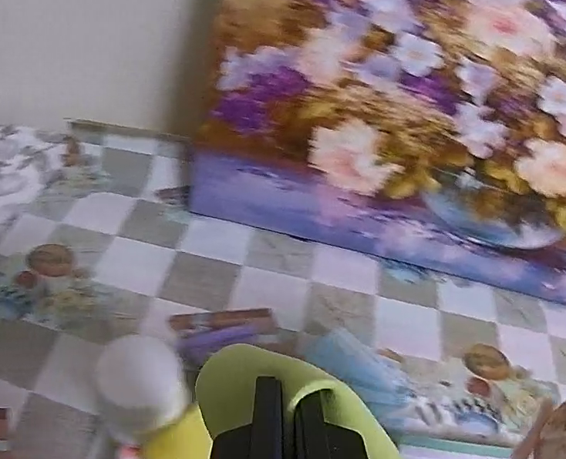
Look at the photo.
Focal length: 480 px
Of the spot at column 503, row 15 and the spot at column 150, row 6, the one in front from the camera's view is the spot at column 503, row 15.
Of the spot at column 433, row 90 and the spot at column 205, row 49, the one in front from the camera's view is the spot at column 433, row 90.
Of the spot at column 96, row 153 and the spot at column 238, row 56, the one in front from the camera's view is the spot at column 238, row 56.
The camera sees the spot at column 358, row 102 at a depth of forty-two centimetres.
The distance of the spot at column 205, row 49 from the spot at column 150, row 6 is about eight centimetres.
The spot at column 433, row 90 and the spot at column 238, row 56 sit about eighteen centimetres from each other.
